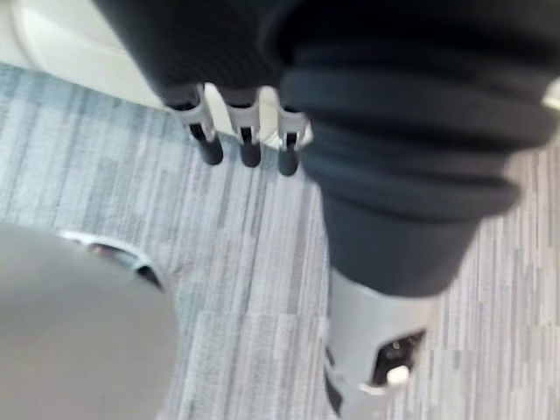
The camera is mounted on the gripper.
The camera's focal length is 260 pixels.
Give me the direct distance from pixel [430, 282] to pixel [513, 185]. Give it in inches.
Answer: approx 0.9 in
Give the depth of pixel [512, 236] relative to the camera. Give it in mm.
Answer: Maybe 989 mm.
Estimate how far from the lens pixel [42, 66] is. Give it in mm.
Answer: Estimated at 397 mm.
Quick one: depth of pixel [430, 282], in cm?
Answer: Depth: 5.5 cm.
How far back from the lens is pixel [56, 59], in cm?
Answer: Close to 37.3 cm.
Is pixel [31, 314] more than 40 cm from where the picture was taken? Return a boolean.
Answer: False
